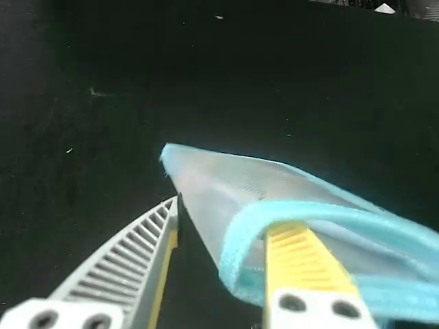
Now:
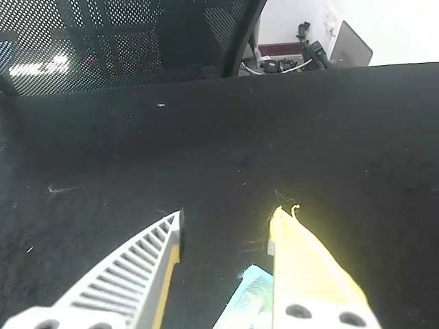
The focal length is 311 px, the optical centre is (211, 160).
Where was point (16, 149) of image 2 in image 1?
[59, 32]
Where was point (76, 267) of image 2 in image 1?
[112, 178]
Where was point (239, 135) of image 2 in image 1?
[297, 77]
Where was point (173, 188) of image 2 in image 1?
[216, 121]
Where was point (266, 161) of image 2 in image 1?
[318, 116]
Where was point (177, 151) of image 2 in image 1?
[227, 80]
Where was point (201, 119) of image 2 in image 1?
[260, 47]
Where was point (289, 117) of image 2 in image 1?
[357, 70]
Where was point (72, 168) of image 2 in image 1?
[116, 71]
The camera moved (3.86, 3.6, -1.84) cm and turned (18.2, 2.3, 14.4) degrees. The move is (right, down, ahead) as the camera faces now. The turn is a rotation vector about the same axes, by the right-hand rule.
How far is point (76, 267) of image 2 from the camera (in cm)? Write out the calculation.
Match in image 1: (112, 178)
Lens distortion: small
Without the rotation = (112, 178) rotated by (-18.2, -2.3, -14.4) degrees = (110, 312)
Parallax in y = 312 − 267 = 45 px
Pixels from centre = 312 − 160 = 152 px
Depth = (focal length × move down − pixels from centre × move ahead) ÷ parallax = (311 × 3.6 − 152 × (-1.84)) ÷ 45 = (1119.6 − (-279.68)) ÷ 45 = 1399.28 ÷ 45 = 31.1 cm
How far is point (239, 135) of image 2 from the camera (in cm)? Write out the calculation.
Match in image 1: (297, 77)
Lens distortion: small
Without the rotation = (297, 77) rotated by (-18.2, -2.3, -14.4) degrees = (270, 161)
Parallax in x = 270 − 239 = 31 px
Pixels from centre = 270 − 211 = 59 px
Depth = (focal length × move right − pixels from centre × move ahead) ÷ parallax = (311 × 3.86 − 59 × (-1.84)) ÷ 31 = (1200.46 − (-108.56)) ÷ 31 = 1309.02 ÷ 31 = 42.2 cm
